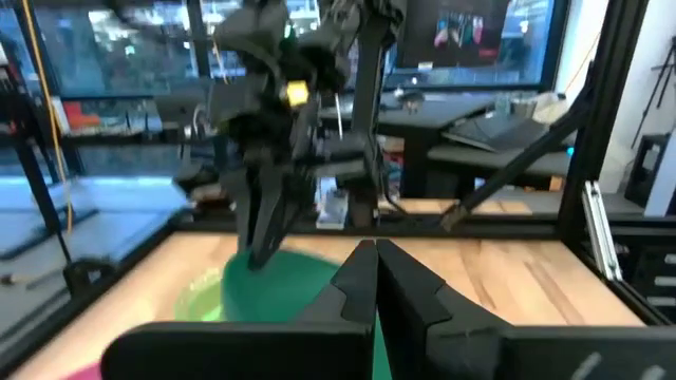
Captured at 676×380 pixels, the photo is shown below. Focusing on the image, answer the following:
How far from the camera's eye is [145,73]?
3.22m

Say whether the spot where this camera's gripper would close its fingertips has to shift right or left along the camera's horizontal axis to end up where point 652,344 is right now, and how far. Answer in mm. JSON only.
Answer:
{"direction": "right", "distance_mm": 22}

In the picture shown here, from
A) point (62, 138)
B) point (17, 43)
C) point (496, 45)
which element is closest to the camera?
point (496, 45)

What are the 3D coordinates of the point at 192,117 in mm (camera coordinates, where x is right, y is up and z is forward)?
(-891, 454, 2044)

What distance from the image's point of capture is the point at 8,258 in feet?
7.10

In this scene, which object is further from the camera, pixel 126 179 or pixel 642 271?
pixel 126 179

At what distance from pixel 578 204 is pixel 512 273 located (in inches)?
7.04

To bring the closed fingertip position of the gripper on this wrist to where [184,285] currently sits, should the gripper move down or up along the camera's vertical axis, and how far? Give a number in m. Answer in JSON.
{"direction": "down", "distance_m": 0.119}

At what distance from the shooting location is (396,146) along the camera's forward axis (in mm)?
1011

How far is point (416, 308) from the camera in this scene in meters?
0.06

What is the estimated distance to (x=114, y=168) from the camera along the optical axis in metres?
3.38

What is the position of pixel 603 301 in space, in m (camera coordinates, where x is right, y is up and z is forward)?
(0.351, -0.145, 0.453)

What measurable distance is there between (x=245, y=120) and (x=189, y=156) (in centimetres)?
280.7

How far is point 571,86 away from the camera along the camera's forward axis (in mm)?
2838

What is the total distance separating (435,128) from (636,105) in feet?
9.24

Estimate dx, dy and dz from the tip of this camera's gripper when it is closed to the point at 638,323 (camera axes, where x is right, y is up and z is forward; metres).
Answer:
(0.354, -0.141, 0.305)

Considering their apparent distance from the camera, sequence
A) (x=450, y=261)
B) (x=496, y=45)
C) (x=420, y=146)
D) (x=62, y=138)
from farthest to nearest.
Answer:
(x=62, y=138) → (x=496, y=45) → (x=420, y=146) → (x=450, y=261)

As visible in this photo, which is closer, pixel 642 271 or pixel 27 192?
pixel 642 271

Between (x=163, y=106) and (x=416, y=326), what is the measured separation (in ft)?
7.76

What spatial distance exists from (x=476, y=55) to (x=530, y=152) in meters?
0.66

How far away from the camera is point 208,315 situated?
447 mm

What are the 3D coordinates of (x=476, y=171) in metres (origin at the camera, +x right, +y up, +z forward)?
(0.341, 0.055, 0.858)

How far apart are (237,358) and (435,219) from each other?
63.2 centimetres

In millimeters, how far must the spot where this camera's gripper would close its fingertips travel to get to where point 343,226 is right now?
523

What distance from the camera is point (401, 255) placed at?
90 millimetres

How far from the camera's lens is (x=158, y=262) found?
56.5cm

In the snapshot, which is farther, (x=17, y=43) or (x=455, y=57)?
(x=17, y=43)
